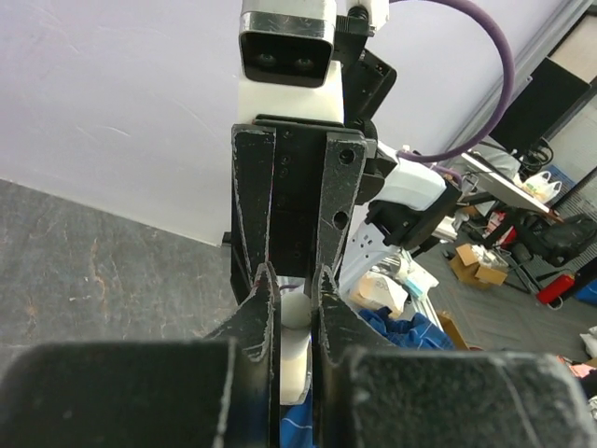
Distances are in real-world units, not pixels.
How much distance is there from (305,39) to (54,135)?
29.50 inches

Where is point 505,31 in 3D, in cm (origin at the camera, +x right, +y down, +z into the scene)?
(37.7, -36.4, 67.8)

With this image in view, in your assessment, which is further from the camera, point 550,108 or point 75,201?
point 550,108

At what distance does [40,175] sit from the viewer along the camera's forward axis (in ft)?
2.46

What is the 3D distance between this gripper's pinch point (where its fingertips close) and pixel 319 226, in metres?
0.04

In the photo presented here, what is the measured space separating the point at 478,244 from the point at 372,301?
10.733 feet

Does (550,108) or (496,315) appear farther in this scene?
(496,315)

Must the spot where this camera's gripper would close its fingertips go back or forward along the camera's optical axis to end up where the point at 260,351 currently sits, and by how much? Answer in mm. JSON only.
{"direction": "back", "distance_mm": 82}

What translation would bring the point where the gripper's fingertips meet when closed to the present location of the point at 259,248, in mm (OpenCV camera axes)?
(-21, -7, 36)

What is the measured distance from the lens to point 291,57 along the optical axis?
171 mm

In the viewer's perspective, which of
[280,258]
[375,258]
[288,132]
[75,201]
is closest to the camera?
[288,132]

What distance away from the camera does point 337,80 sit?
0.20 m

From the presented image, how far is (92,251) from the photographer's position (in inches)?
27.19

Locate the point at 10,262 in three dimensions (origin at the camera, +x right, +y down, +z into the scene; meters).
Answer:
(-0.486, 0.062, 0.599)

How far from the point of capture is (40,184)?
74.3 cm

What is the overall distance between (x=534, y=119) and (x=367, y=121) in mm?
776

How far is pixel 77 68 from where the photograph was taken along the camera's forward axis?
64.7cm

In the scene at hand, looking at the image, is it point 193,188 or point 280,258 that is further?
point 193,188

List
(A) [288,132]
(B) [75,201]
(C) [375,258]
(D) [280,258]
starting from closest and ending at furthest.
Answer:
(A) [288,132] < (D) [280,258] < (C) [375,258] < (B) [75,201]

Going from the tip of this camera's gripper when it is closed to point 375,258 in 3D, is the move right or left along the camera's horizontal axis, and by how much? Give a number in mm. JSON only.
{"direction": "right", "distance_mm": 114}

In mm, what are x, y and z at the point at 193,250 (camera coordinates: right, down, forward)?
(-248, 57, 822)

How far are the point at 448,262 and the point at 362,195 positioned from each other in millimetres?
3333

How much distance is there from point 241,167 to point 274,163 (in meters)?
0.02

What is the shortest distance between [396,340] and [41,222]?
75.4 centimetres

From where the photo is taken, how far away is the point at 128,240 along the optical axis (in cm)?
75.3

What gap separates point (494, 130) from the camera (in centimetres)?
91.2

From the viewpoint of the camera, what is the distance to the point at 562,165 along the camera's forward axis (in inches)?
158.48
